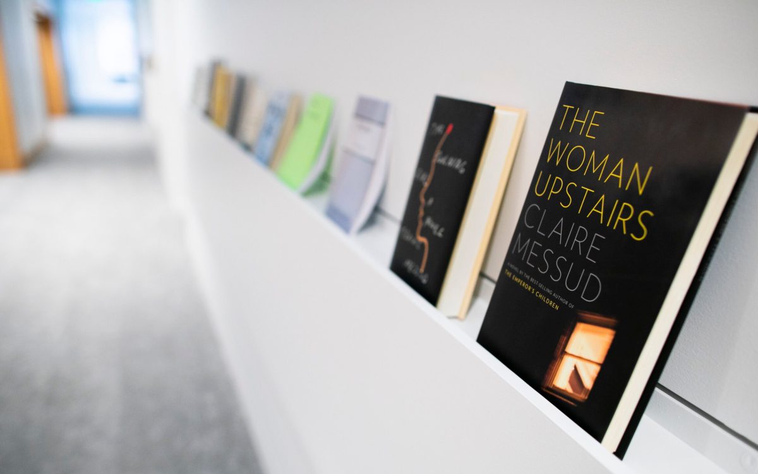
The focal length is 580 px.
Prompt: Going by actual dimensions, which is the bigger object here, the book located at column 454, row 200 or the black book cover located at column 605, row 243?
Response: black book cover

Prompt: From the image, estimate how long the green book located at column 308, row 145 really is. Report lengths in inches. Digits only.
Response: 6.9

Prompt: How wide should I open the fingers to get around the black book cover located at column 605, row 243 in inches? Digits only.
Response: 6.0

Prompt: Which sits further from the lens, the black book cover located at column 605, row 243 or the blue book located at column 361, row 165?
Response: blue book

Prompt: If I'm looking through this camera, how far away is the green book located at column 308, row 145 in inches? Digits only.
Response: 40.5

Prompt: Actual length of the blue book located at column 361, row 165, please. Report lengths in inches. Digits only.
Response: 7.9

